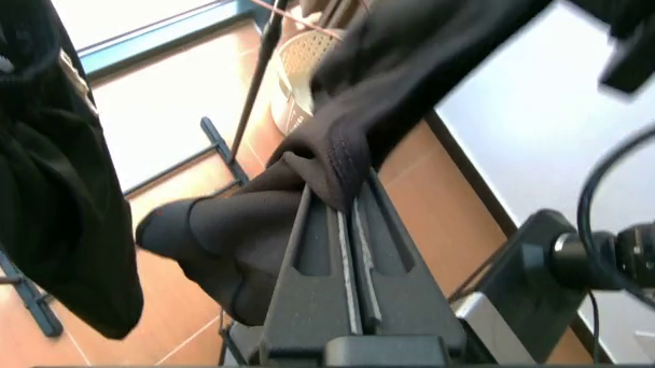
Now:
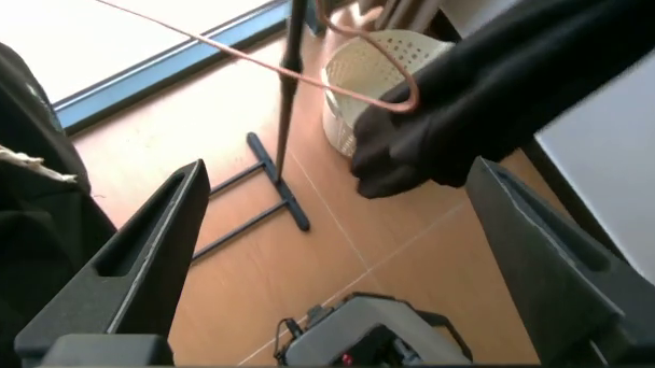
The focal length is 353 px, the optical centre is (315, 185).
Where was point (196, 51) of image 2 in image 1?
[149, 37]
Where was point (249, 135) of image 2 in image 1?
[203, 119]
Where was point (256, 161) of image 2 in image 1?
[211, 143]
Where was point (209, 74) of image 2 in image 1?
[162, 60]
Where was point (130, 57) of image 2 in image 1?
[80, 37]
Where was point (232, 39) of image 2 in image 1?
[184, 28]
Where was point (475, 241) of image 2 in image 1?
[403, 214]
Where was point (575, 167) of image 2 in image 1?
[478, 152]
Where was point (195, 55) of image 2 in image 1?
[148, 41]
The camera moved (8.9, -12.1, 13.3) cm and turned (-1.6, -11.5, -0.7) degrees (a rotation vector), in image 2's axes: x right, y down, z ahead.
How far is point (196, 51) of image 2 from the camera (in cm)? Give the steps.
Match in image 1: (149, 37)
Lens distortion: small
Corrected for the turn = (149, 37) rotated by (1.6, 11.5, 0.7) degrees = (229, 34)
Parallax in x = 229 - 196 = 33 px
Pixels from centre = 229 - 315 = -86 px
Depth = (focal length × move right - pixels from centre × move ahead) / parallax = (353 × 8.9 - (-86) × 13.3) / 33 = (3141.7 - (-1143.8)) / 33 = 4285.5 / 33 = 129.9 cm
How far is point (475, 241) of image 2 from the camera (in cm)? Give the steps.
Match in image 1: (403, 214)
Lens distortion: small
Corrected for the turn = (403, 214) rotated by (1.6, 11.5, 0.7) degrees = (483, 207)
Parallax in y = 207 - 241 = -34 px
Pixels from centre = 207 - 185 = 22 px
Depth = (focal length × move down - pixels from centre × move ahead) / parallax = (353 × (-12.1) - 22 × 13.3) / (-34) = (-4271.3 - 292.6) / (-34) = -4563.9 / (-34) = 134.2 cm
